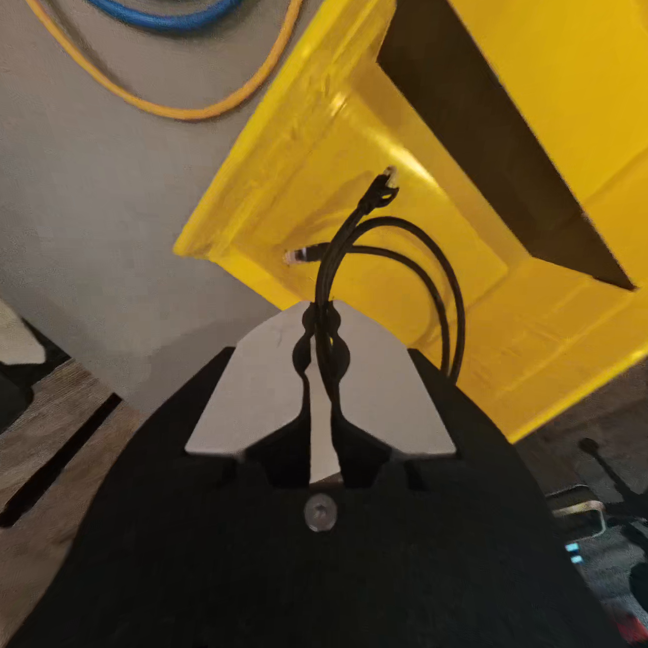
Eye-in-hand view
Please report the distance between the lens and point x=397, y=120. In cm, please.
Roughly 17.8 cm from the viewpoint.

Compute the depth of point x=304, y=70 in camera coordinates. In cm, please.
9.2 cm.

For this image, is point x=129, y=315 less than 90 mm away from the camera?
no

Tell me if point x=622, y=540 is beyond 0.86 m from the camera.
yes

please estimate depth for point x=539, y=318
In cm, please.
18.6 cm or so.

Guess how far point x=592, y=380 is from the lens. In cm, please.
It's 14.9 cm away.

